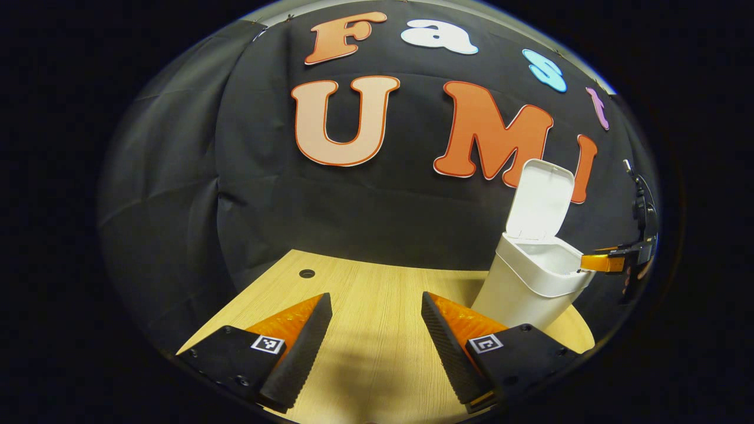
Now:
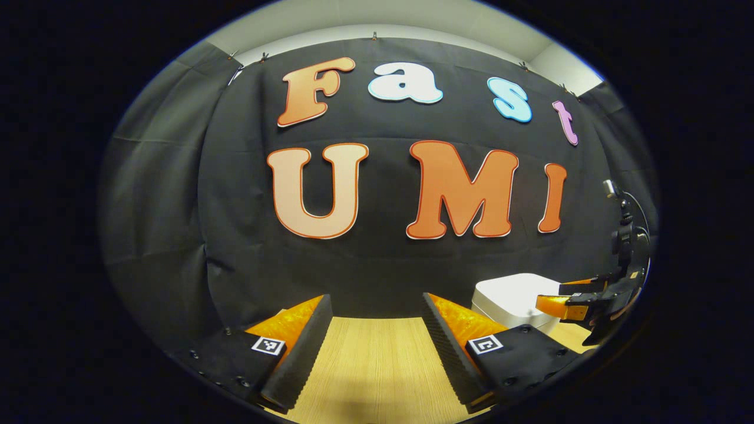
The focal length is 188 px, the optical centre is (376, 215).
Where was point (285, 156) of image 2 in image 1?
[311, 88]
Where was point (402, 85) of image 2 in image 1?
[435, 36]
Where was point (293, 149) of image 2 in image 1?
[319, 82]
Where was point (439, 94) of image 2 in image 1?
[474, 49]
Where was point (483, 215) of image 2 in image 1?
[515, 164]
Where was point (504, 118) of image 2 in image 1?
[540, 82]
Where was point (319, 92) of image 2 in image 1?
[349, 37]
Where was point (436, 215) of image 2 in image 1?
[467, 153]
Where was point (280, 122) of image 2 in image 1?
[307, 61]
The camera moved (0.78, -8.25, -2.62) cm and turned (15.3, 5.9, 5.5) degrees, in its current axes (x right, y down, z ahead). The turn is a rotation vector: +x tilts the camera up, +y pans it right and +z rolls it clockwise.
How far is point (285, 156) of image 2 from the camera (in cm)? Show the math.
In image 1: (311, 88)
Lens distortion: too large to triangulate
Depth by eye: about 53.7 cm
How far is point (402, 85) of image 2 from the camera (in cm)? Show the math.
In image 1: (435, 36)
Lens distortion: too large to triangulate
Depth by eye: about 48.9 cm
